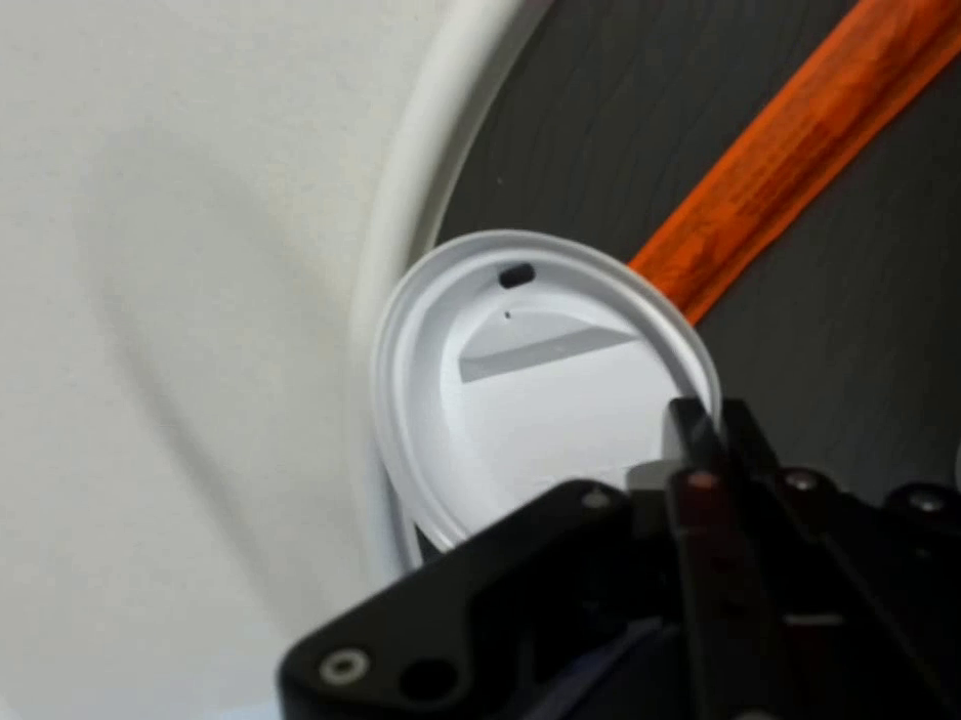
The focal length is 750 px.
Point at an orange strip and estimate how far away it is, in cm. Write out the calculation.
Pixel: (893, 42)
Endpoints: (778, 93), (848, 161)
Size in pixels = sqrt((848 - 778)^2 + (161 - 93)^2) = 98 px
True size ≈ 2.3 cm
Depth = focal length * true size / size in pixels = 750 * 2.3 / 98 = 17.6 cm
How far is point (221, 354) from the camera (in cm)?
22.1
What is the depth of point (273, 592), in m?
0.263
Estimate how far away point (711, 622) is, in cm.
8.6
